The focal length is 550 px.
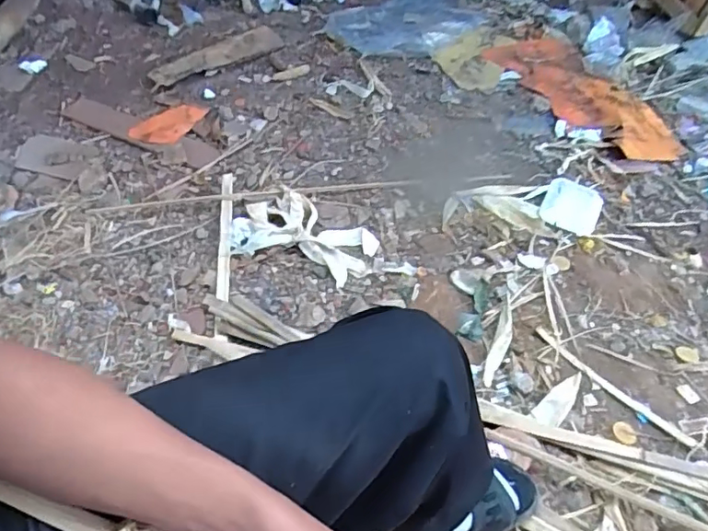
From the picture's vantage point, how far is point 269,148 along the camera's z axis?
4.584 feet

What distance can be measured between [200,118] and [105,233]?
1.572 ft

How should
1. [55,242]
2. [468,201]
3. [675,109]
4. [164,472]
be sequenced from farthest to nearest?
[675,109] → [468,201] → [55,242] → [164,472]

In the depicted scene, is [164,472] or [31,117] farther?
[31,117]

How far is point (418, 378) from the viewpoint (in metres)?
0.396

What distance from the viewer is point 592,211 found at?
1.259 meters

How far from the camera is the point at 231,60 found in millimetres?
1615

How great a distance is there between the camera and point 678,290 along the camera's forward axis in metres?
1.119

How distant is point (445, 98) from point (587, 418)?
0.961 m

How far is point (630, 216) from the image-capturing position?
125.5cm

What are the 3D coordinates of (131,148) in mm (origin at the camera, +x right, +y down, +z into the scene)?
(-565, -297, 1364)

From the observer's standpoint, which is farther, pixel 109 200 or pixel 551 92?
pixel 551 92

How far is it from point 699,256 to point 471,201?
48.1 cm

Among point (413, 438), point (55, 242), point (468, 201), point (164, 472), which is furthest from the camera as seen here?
point (468, 201)

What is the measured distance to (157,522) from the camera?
34.0 centimetres

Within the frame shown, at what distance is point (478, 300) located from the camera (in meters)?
1.084

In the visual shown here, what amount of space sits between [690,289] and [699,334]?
0.108 m

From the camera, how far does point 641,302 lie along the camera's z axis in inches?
43.25

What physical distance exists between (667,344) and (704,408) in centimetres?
12.8

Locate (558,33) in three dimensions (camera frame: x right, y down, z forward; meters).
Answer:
(0.639, -0.727, 1.719)

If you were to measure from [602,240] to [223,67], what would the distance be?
114.6cm

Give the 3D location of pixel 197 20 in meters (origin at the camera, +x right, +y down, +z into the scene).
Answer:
(-0.513, -0.804, 1.762)

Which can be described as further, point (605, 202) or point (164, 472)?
point (605, 202)
